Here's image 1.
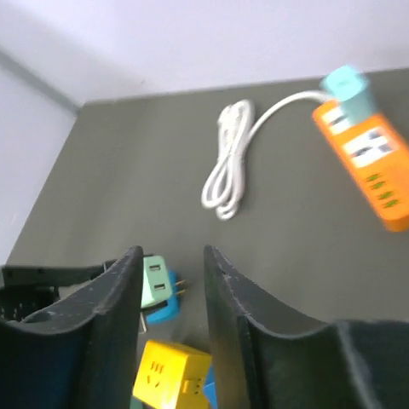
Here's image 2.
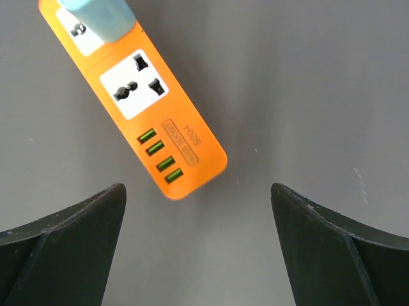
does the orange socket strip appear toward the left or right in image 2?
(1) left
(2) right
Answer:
1
